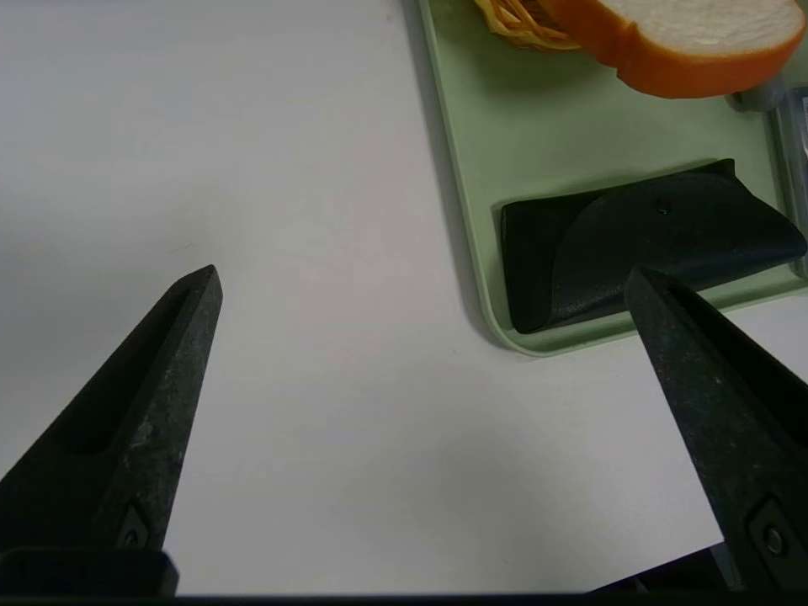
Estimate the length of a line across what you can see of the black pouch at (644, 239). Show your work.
Actual size ≈ 16.2 cm
Opposite edges: (503, 272), (775, 209)
Apparent size = √((775 − 503)² + (272 − 209)²) = 279 px
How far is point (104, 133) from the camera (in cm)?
26.7
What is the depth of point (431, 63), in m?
0.30
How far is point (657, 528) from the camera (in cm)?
32.3
